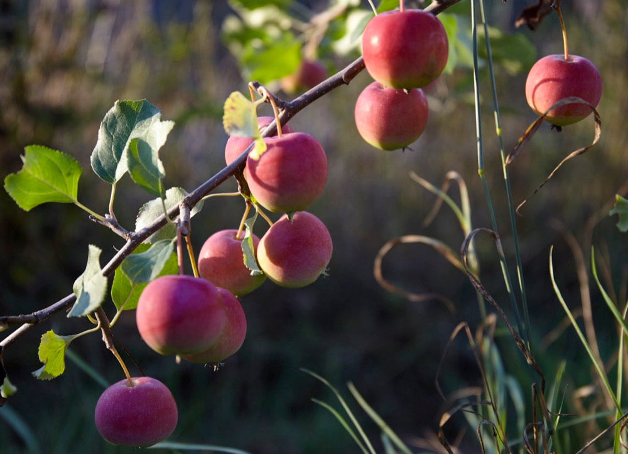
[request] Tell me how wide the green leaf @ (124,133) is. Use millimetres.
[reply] Maybe 39 millimetres.
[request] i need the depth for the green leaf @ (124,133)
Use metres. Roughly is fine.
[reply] Depth: 0.63 metres.
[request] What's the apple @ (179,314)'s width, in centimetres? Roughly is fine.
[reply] About 5 centimetres across.
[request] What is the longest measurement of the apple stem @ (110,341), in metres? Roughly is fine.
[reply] Somewhere around 0.05 metres.
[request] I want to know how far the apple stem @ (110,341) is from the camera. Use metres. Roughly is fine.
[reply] Roughly 0.60 metres from the viewpoint.
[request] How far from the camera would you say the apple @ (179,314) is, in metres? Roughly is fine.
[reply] It's roughly 0.50 metres from the lens.
